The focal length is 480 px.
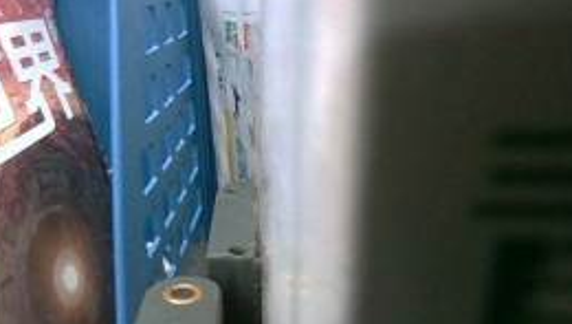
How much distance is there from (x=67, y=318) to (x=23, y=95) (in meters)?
0.079

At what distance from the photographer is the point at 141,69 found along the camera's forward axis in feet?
0.420

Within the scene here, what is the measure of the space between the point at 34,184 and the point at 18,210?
0.042 feet

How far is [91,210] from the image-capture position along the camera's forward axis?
191 millimetres

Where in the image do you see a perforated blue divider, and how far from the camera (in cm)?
(161,144), 14.4 cm

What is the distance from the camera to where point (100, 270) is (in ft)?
0.619

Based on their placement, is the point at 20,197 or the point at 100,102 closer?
the point at 20,197

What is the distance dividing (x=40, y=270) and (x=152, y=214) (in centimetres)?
5.0

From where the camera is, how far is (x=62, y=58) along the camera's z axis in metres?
0.195

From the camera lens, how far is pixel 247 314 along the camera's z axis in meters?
0.087

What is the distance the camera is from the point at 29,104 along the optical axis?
6.45 inches

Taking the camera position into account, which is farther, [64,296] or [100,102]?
[100,102]

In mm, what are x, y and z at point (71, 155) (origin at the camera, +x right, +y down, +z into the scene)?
(-84, -3, 184)

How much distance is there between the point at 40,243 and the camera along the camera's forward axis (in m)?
0.154

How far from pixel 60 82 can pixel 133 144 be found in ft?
0.287

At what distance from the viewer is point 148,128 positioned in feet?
0.436

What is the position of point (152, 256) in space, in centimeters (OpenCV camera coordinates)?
(-3.7, 2.7, 13.1)
